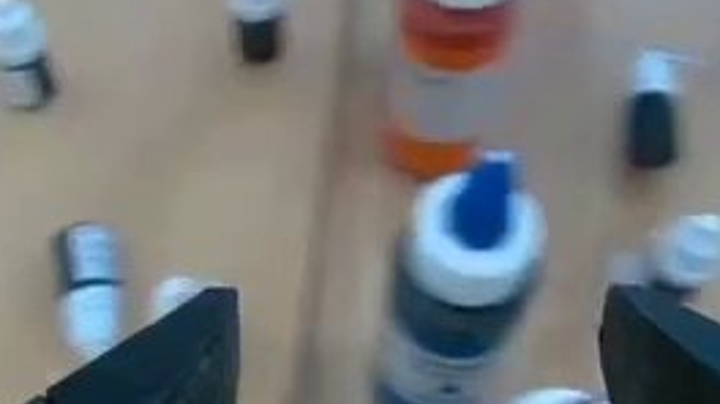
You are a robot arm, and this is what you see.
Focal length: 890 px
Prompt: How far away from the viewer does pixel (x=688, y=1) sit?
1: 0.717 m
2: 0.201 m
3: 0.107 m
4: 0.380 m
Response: 4

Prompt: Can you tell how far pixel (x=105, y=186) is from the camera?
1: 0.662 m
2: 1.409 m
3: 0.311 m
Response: 3

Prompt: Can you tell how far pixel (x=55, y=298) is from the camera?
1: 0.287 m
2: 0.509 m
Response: 1

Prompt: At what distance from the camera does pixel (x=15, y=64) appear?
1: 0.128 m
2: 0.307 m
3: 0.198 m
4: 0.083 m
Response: 2

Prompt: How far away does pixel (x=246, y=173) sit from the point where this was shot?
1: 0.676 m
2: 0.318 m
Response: 2

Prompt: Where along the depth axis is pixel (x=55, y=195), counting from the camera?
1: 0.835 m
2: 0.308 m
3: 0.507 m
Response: 2

